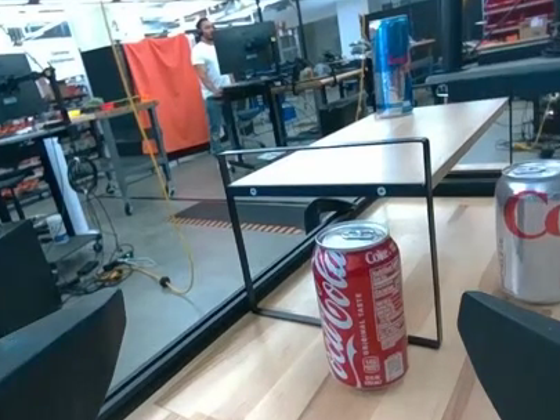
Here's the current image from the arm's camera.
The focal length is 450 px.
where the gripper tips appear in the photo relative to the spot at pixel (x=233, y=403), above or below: above
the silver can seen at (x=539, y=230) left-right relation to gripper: right
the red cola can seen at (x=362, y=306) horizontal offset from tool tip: right 2.6 inches
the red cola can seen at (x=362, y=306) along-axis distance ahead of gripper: 7.2 inches
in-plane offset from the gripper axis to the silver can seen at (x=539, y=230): right 9.2 inches / down 2.9 inches
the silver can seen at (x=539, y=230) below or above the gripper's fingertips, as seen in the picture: above
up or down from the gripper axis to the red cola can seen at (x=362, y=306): down
